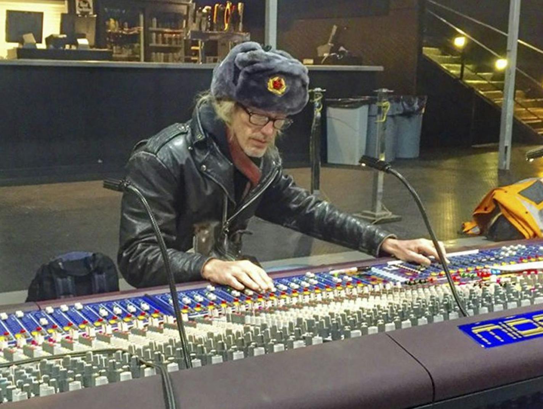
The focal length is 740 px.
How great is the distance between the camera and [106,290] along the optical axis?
232cm

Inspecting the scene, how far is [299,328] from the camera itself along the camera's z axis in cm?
136

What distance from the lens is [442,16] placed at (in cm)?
1156

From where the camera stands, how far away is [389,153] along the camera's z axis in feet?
30.0

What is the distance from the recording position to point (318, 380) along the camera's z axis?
111 centimetres

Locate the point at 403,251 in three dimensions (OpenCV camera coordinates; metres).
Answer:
(0.36, 0.13, 2.00)

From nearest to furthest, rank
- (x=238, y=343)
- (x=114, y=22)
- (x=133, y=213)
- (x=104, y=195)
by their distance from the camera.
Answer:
(x=238, y=343) → (x=133, y=213) → (x=104, y=195) → (x=114, y=22)

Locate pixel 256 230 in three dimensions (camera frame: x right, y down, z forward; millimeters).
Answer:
(-105, 183, 5289)

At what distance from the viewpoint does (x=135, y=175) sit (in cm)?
210

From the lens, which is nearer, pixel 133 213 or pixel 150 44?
pixel 133 213

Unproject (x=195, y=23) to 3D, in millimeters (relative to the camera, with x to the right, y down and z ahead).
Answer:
(-1188, -2833, 11648)

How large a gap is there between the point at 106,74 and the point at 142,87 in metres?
0.40

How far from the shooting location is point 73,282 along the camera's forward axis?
229 cm

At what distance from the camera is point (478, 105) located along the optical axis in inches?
444

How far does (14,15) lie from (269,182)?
20.6ft

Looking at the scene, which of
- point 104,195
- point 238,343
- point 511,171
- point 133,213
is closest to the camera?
point 238,343

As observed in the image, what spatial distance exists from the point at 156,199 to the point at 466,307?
0.96 metres

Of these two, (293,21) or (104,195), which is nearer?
(104,195)

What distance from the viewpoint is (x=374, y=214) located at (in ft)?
18.3

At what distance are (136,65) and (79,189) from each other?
61.0 inches

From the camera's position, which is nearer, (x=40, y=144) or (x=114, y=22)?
(x=40, y=144)

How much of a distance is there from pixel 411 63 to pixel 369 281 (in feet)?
31.6

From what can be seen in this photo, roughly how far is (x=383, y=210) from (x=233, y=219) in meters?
3.62
